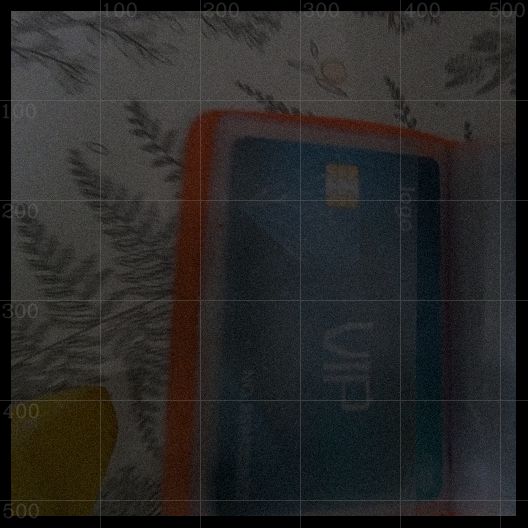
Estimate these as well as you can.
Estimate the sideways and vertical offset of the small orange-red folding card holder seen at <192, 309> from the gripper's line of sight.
left by 3.4 centimetres, up by 1.1 centimetres

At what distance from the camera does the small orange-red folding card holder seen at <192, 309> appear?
approx. 10.5 centimetres

